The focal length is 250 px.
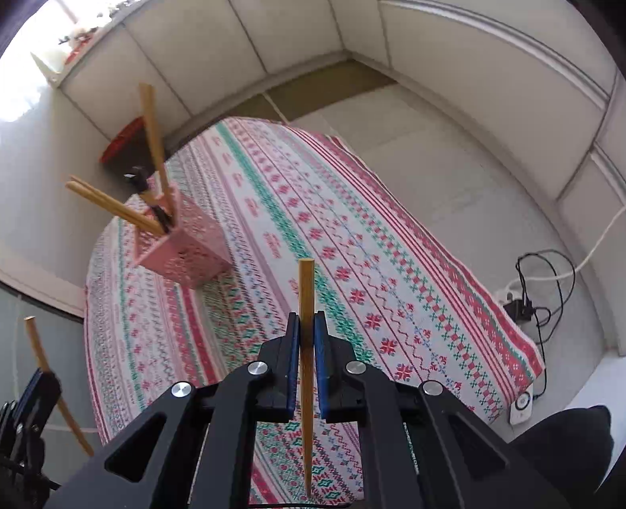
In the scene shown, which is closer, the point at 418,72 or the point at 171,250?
the point at 171,250

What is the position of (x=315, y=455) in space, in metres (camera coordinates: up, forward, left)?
(-0.188, 0.174, -0.003)

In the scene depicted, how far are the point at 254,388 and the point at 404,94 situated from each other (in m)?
0.995

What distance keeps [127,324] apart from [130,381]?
9.5cm

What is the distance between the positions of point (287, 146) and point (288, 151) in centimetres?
1.4

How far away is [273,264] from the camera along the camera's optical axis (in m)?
0.272

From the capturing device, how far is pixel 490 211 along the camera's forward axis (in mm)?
479

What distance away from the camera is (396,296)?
22.0 centimetres

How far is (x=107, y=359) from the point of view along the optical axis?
288 mm

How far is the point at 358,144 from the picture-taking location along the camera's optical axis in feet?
2.207

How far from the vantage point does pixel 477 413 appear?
0.491ft

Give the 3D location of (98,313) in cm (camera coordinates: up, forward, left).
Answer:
(-11.6, 34.0, 42.8)

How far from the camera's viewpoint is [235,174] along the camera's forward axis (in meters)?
0.362

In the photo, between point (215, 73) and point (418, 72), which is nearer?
point (418, 72)

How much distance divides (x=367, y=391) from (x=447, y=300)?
0.177 metres

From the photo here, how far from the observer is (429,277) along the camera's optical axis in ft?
0.712

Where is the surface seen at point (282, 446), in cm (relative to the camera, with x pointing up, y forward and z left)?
(-18.7, 18.5, 2.9)

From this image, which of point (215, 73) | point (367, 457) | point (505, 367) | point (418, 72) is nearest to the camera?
point (367, 457)

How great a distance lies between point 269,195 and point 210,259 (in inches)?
4.65

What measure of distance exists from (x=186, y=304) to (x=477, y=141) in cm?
83.3

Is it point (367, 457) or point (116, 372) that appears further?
point (116, 372)

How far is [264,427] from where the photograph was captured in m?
0.198

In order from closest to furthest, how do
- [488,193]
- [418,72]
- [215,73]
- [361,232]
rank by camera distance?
[361,232]
[488,193]
[418,72]
[215,73]
